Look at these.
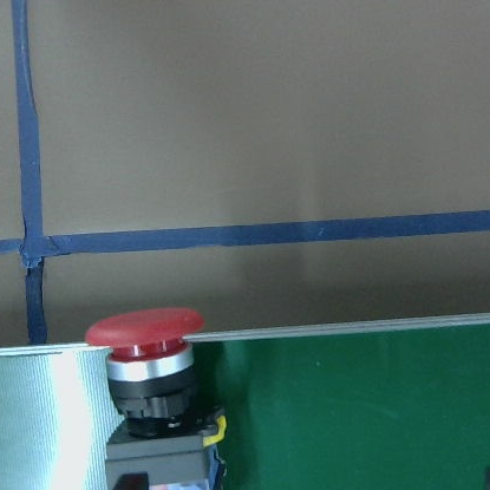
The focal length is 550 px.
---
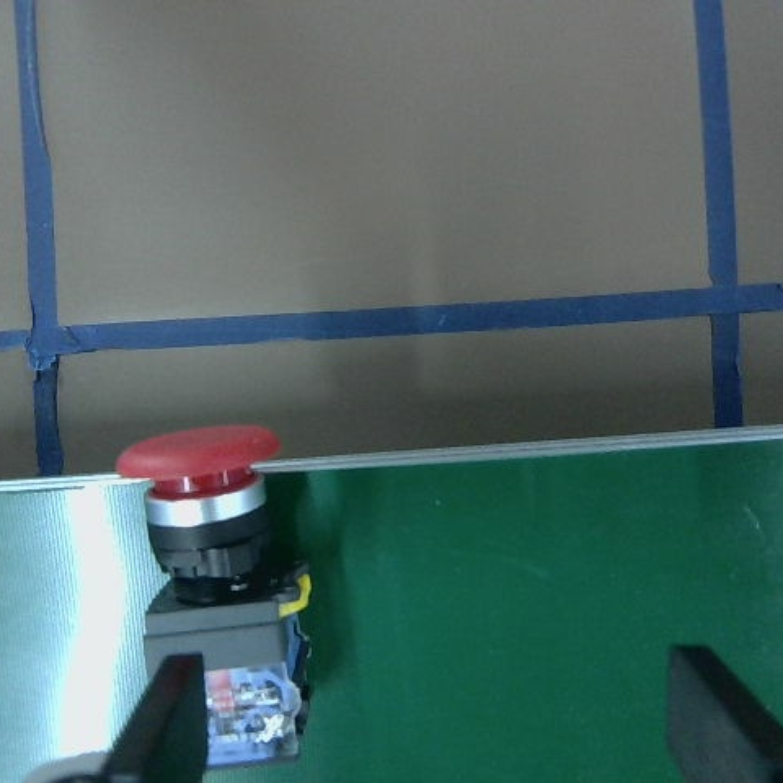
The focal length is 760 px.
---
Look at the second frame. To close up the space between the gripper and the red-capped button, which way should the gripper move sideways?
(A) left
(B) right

A

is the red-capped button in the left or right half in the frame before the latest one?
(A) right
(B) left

B

